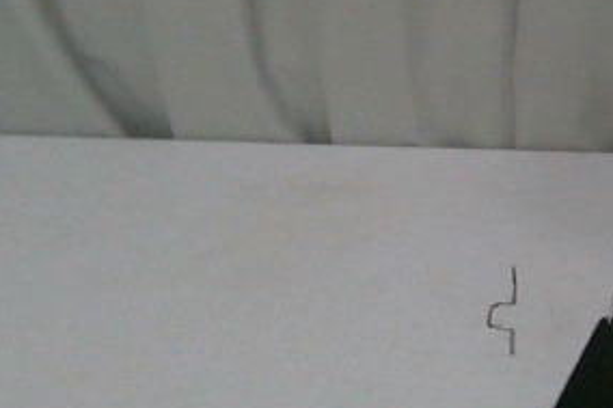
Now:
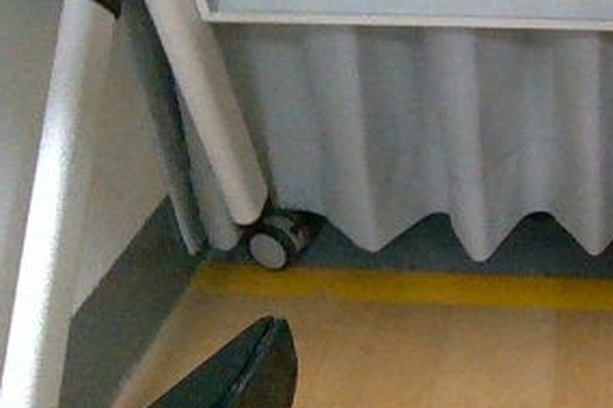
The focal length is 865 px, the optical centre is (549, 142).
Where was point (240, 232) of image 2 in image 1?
hidden
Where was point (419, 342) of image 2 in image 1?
hidden
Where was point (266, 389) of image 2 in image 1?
on the gripper
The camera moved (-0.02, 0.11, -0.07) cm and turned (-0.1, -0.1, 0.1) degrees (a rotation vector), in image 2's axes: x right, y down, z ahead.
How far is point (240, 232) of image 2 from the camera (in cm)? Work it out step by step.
Same point in image 1: hidden, so can't triangulate
Depth by eye ≈ 95.3 cm
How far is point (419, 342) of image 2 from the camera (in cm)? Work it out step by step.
Same point in image 1: hidden, so can't triangulate
Depth by eye ≈ 85.8 cm
